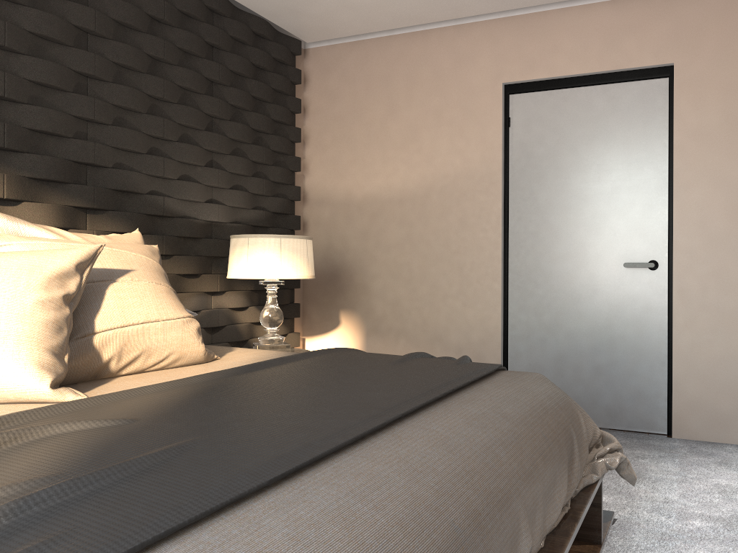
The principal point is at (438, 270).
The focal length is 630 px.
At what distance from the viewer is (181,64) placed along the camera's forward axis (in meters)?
3.37

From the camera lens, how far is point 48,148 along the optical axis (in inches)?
106

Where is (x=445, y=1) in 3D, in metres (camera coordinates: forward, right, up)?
(3.71, 0.04, 1.57)

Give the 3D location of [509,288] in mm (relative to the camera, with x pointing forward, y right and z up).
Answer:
(3964, 445, -114)

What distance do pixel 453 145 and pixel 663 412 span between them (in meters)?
2.05

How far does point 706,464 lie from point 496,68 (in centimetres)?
254

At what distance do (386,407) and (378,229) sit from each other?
2945 mm

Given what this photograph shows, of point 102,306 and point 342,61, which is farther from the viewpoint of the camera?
point 342,61

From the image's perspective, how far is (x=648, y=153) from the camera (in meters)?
3.64

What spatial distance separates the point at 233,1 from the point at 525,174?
81.1 inches

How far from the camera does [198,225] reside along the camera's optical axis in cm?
345

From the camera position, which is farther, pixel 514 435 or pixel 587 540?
pixel 587 540

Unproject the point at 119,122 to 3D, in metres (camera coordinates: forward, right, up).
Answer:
(3.01, -1.52, 0.70)

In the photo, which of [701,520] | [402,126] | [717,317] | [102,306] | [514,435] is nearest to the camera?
[514,435]

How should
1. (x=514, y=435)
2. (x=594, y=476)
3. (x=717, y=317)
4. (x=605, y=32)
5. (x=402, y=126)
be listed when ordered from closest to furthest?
(x=514, y=435) < (x=594, y=476) < (x=717, y=317) < (x=605, y=32) < (x=402, y=126)

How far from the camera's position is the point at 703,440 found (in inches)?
137

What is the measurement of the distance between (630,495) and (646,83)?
2292 millimetres

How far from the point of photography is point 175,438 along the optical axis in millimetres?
1115

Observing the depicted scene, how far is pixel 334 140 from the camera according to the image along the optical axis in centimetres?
442

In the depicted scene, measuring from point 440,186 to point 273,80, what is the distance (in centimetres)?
127

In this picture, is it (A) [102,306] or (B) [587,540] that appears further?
(B) [587,540]

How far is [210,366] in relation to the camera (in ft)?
6.53

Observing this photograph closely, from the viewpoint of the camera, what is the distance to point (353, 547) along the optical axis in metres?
0.88
